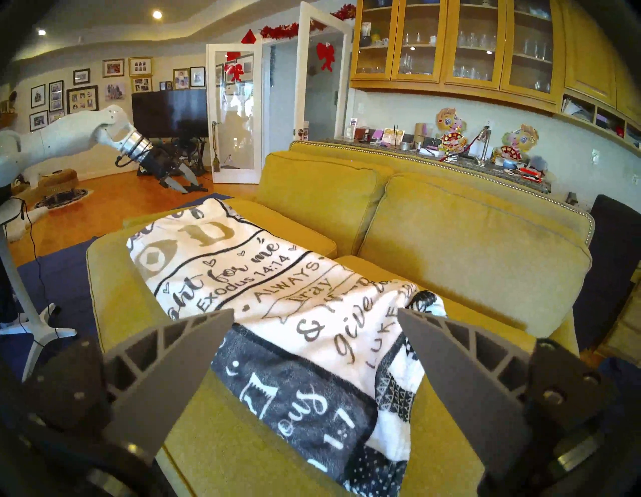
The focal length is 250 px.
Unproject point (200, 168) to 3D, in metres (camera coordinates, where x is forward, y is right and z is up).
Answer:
(4.147, -2.049, 1.365)

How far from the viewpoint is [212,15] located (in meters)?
2.870

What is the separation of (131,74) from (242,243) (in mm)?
5350

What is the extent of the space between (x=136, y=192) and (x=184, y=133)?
4.450 ft

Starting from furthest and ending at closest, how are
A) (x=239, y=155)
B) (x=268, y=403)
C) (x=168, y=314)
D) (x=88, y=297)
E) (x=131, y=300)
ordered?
(x=239, y=155) > (x=88, y=297) > (x=131, y=300) > (x=168, y=314) > (x=268, y=403)

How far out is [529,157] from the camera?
5.345 ft

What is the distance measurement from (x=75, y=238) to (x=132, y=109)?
2997 millimetres

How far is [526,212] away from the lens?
23.95 inches

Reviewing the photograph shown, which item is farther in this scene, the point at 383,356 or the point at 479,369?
the point at 383,356

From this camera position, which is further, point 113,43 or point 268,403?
point 113,43

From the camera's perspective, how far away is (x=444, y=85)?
1.649 m

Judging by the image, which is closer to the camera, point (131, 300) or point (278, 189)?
point (131, 300)

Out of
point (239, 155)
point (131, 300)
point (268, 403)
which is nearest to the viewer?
point (268, 403)

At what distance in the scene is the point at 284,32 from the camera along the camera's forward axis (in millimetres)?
2641

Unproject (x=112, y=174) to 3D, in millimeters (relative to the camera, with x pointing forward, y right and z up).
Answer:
(4051, -3837, 1334)

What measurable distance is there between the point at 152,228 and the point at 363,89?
2261 millimetres

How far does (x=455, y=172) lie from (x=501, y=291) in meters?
0.476

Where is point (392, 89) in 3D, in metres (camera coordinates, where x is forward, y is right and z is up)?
(1.988, 0.672, 1.362)

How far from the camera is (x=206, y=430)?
298 millimetres

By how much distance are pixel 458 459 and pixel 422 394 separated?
4.22 inches

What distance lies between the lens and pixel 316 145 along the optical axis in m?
1.234

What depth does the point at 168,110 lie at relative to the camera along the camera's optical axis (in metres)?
3.767

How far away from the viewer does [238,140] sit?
3.769m
